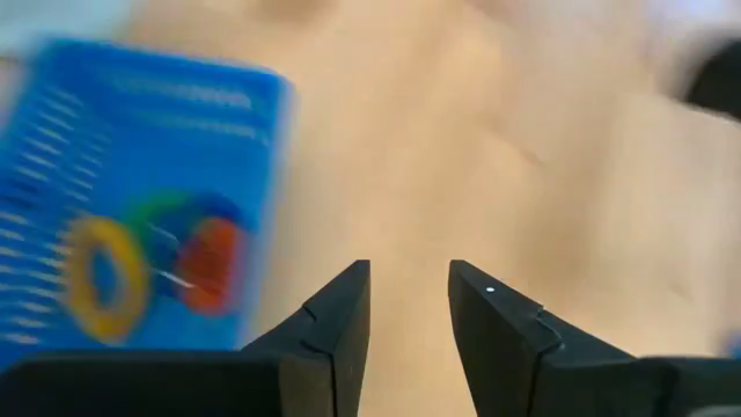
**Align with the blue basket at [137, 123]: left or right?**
My answer: left.

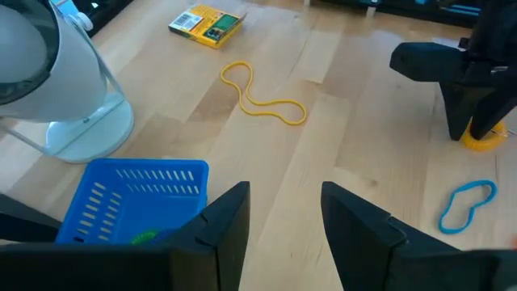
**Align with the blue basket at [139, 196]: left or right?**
My answer: left.

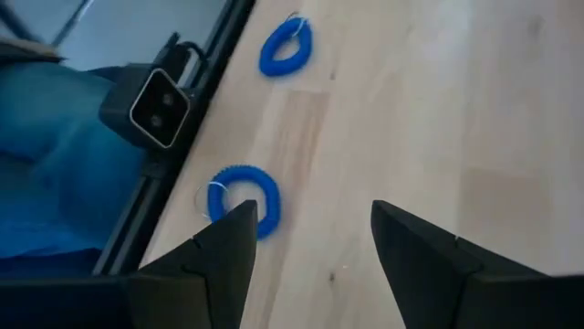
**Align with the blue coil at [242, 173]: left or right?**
My answer: left.

